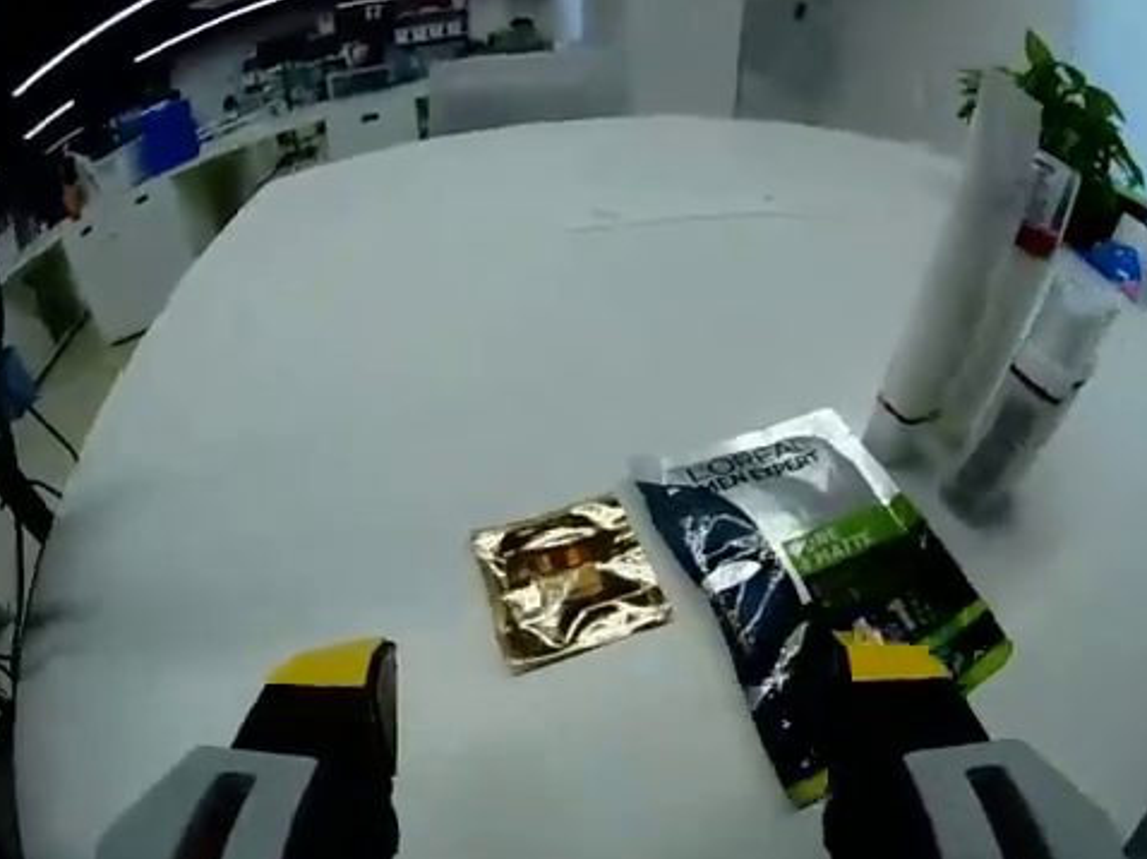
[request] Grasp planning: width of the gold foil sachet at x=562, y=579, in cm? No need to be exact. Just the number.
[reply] 6
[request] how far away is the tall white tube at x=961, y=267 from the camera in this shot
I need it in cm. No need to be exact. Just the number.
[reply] 15
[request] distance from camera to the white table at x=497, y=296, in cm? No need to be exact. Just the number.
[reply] 34
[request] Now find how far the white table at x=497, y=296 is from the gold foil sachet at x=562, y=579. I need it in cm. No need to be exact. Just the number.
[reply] 22
